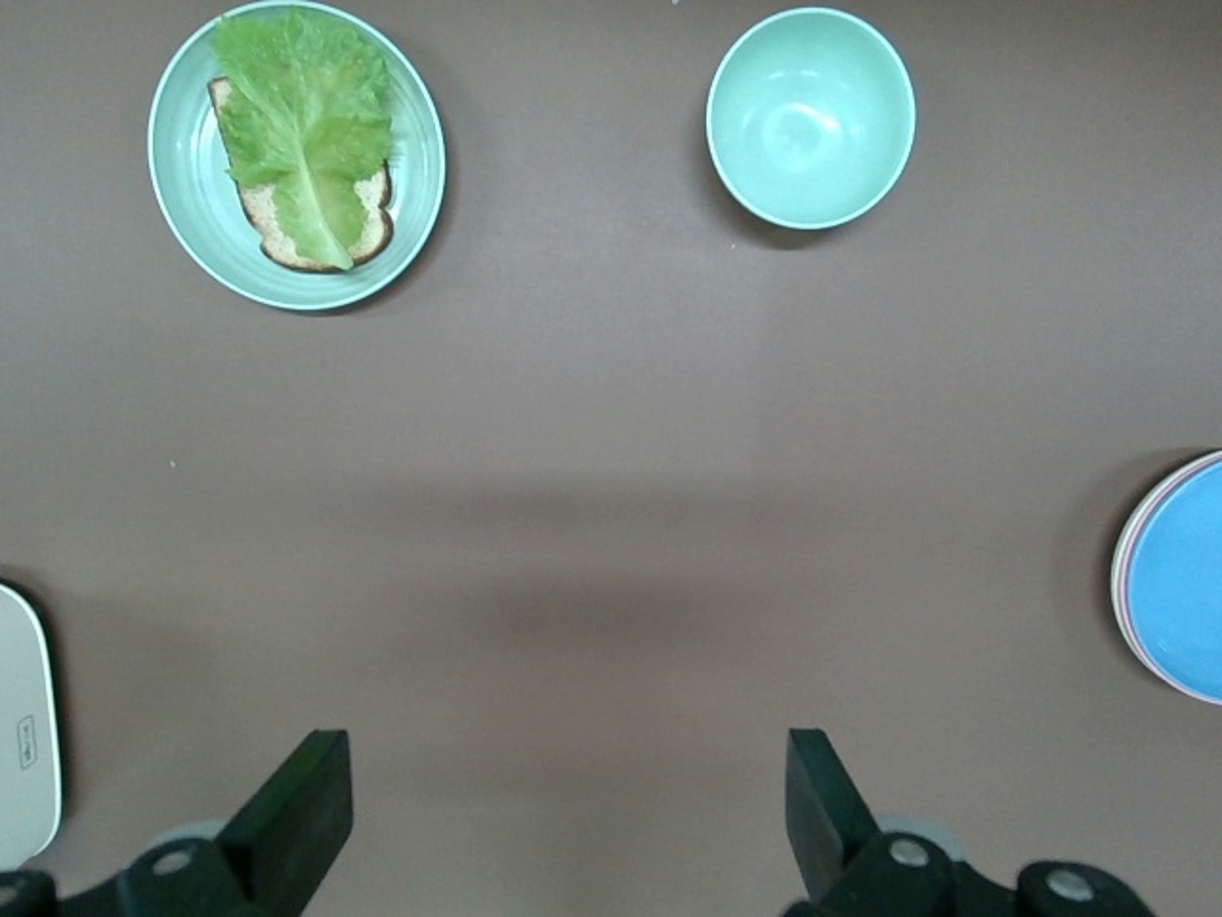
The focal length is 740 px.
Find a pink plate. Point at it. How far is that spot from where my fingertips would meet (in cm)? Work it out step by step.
Where the fingertips would meet: at (570, 746), depth ≈ 16.4 cm
Pink plate: at (1127, 574), depth ≈ 55.2 cm
Forward = object depth - fingertip depth = 55.2 - 16.4 = 38.8 cm
Right of the fingertips ≈ 39.4 cm
Down from the fingertips ≈ 1.9 cm
Straight-line distance = √(forward² + right² + down²) = √(38.8² + 39.4² + 1.9²) = 55.3 cm
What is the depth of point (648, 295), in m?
0.54
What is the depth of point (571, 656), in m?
0.58
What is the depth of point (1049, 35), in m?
0.51
